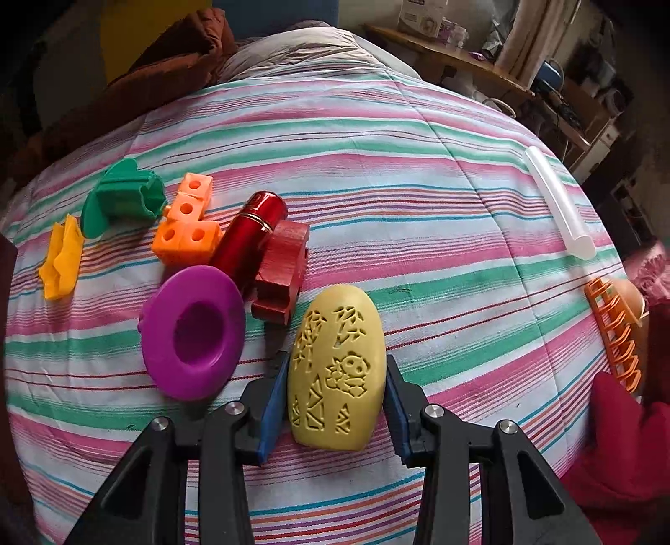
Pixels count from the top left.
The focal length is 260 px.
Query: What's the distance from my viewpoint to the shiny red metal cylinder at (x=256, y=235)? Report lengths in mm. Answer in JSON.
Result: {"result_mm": 123}
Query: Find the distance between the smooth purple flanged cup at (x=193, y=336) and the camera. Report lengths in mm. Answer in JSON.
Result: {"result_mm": 93}
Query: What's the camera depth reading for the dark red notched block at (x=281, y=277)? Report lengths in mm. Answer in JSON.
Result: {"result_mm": 104}
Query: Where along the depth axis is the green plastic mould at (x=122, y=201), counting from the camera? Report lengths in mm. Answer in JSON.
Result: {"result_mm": 123}
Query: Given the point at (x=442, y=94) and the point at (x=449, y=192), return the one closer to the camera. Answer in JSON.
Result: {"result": "point at (x=449, y=192)"}
